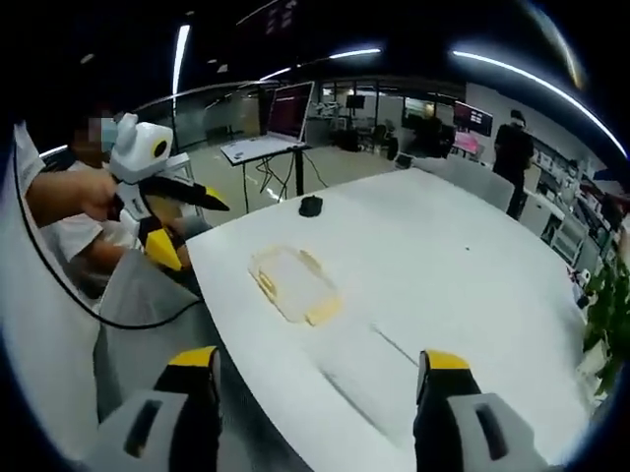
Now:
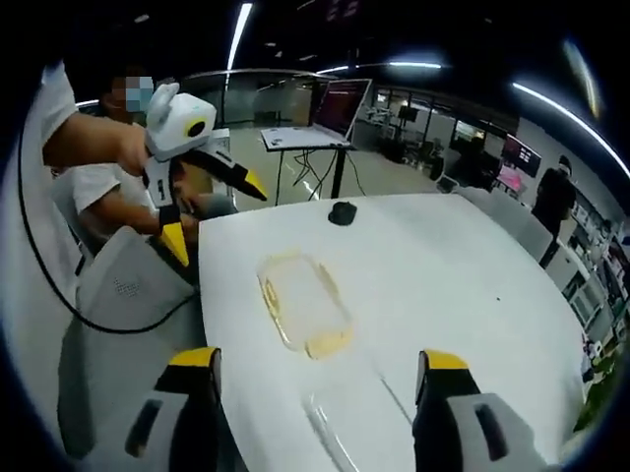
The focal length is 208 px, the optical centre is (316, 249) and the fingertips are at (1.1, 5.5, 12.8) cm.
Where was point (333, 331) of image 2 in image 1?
[326, 301]
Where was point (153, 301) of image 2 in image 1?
[164, 304]
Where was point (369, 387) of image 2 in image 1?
[367, 339]
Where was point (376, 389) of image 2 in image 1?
[374, 340]
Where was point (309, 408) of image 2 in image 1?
[319, 365]
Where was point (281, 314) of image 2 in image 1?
[278, 296]
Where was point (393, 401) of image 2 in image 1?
[391, 346]
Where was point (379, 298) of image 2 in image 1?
[359, 267]
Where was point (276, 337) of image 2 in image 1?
[277, 315]
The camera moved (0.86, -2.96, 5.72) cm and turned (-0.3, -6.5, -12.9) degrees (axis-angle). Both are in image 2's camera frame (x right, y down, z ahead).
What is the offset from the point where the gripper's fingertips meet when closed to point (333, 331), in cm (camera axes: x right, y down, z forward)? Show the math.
Match in image 1: (326, 301)
Lens distortion: too large to triangulate
Estimated depth ≈ 28.8 cm
Right of the camera ≈ 2.6 cm
Down from the camera ≈ 12.0 cm
From the fingertips = (right, down, depth) − fingertips = (2.6, 12.0, 28.8) − (1.1, 5.5, 12.8) = (1.5, 6.5, 16.0) cm
Between the fingers? no
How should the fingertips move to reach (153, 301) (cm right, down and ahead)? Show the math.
Match in image 1: (164, 304)
Lens distortion: too large to triangulate
Estimated depth ≈ 20.6 cm
Right of the camera ≈ -21.6 cm
Down from the camera ≈ 6.9 cm
From the fingertips = (right, down, depth) − fingertips = (-21.6, 6.9, 20.6) − (1.1, 5.5, 12.8) = (-22.7, 1.4, 7.8) cm
Between the fingers? no
